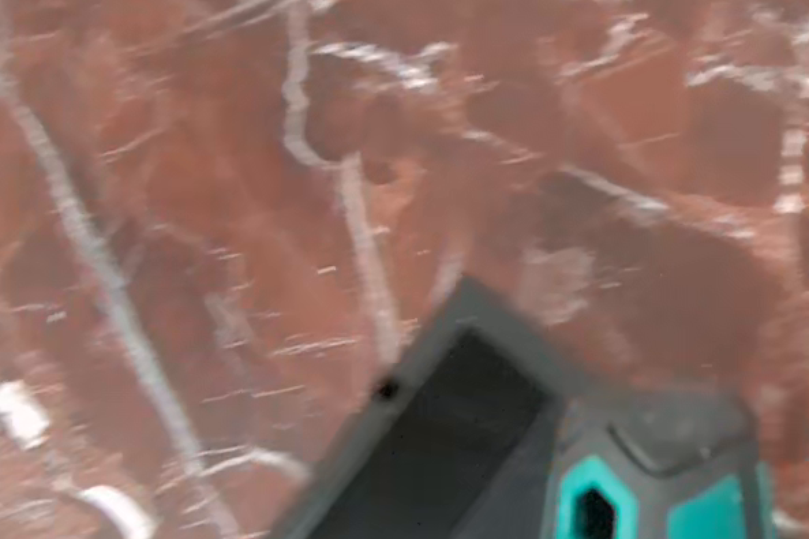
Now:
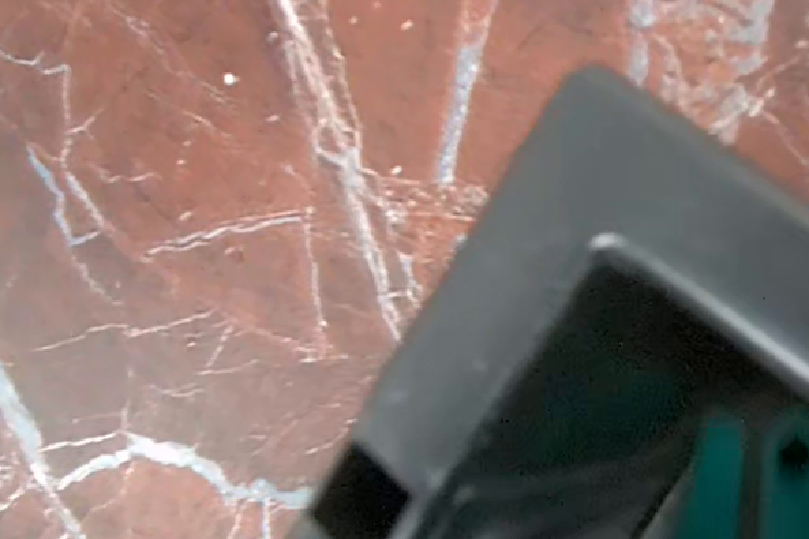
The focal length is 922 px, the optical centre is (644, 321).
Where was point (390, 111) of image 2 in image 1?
[409, 293]
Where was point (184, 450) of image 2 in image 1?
[280, 456]
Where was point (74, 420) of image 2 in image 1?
[219, 439]
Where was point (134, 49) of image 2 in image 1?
[277, 250]
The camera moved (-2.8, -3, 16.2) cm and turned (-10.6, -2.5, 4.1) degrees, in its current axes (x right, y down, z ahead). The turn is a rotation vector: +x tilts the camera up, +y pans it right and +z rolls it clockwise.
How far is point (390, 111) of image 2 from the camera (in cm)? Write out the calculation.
Match in image 1: (409, 293)
Lens distortion: small, but non-square pixels can throw off triangulation
Estimated depth: about 15.9 cm
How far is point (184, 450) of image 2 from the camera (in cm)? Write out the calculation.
Match in image 1: (280, 456)
Lens distortion: small, but non-square pixels can throw off triangulation
Estimated depth: about 16.7 cm
